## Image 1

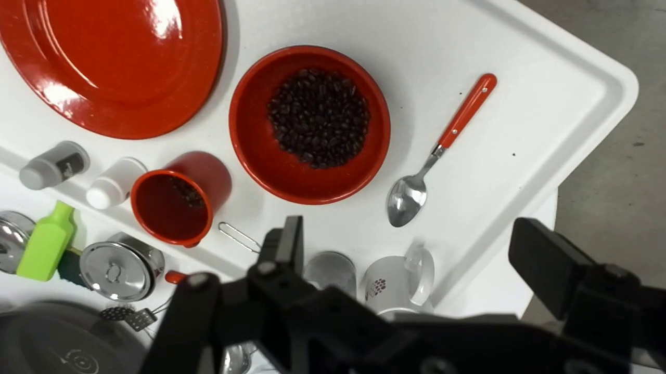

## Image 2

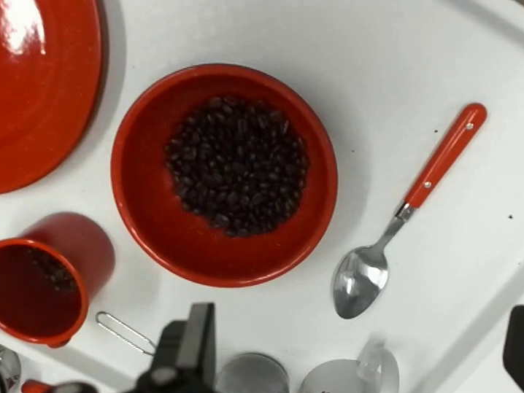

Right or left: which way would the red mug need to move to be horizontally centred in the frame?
right
